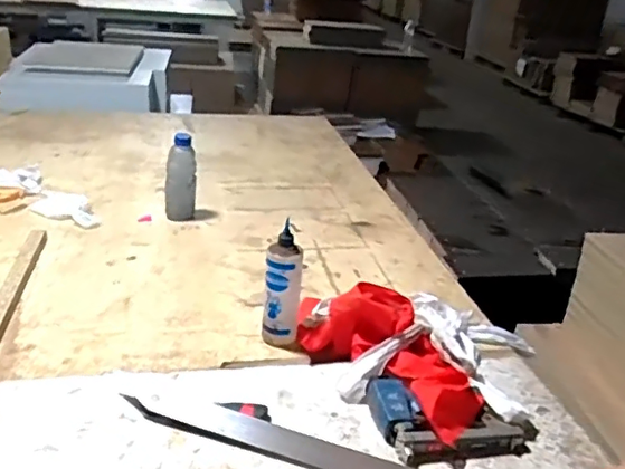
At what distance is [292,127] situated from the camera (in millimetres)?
2397

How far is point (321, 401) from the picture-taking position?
3.182 feet

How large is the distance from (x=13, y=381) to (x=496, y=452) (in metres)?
0.704

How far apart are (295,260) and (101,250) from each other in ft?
1.743

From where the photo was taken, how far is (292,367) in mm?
1034

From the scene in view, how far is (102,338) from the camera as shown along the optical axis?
1069mm

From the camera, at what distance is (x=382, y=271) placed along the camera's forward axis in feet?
4.470

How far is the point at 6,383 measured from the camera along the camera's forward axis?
3.063 feet

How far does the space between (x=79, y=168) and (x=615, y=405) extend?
1.507 meters

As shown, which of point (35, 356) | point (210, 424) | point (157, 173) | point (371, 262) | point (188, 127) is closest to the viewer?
point (210, 424)

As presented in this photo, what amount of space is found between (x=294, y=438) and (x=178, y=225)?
0.742 metres

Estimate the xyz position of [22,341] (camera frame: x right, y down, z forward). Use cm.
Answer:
(-46.9, 17.3, 102.9)

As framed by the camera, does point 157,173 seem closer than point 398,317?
No

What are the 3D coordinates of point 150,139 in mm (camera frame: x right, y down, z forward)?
(-522, -308, 2047)

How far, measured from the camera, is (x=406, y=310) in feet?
3.463

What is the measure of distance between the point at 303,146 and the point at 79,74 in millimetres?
1002

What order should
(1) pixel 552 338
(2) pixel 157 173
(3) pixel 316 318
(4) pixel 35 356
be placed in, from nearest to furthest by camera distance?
1. (4) pixel 35 356
2. (3) pixel 316 318
3. (1) pixel 552 338
4. (2) pixel 157 173

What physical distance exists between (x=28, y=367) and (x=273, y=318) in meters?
0.386

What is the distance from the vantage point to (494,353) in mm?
1110

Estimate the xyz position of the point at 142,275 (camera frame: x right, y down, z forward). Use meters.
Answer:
(-0.343, 0.082, 1.282)

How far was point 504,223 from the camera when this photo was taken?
6.958 feet

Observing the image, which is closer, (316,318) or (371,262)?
(316,318)

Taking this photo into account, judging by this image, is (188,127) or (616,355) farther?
(188,127)
